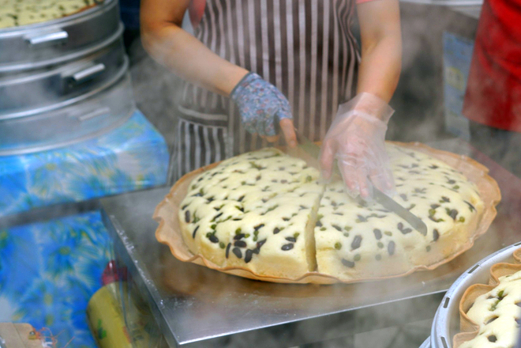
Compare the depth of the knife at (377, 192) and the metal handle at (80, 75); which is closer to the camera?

knife

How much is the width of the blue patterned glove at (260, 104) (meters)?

0.08

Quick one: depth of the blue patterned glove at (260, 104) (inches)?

51

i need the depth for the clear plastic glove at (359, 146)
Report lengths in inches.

49

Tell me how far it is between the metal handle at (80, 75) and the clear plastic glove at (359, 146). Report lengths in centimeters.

70

